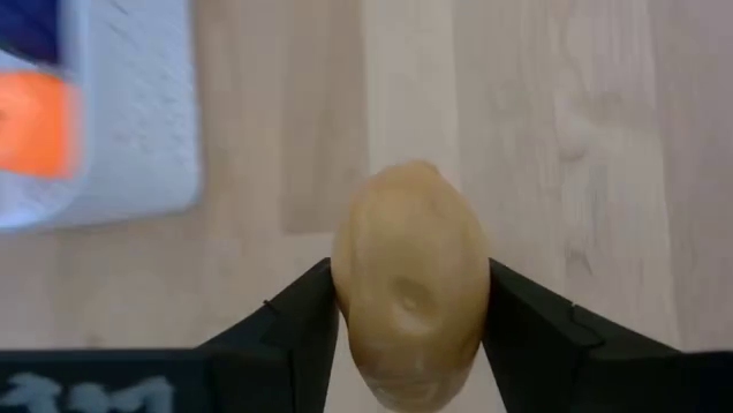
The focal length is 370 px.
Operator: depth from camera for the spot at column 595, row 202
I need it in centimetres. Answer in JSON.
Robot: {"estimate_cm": 17}
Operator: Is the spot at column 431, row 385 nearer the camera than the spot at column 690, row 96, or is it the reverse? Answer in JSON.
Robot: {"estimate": "spot at column 431, row 385"}
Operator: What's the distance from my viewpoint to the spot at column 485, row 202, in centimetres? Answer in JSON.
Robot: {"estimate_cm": 18}
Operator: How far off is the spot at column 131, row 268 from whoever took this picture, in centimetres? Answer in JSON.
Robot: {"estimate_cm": 21}
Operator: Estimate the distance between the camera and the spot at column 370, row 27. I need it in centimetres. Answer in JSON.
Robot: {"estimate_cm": 20}
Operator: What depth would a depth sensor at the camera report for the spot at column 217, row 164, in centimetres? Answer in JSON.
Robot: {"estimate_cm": 21}
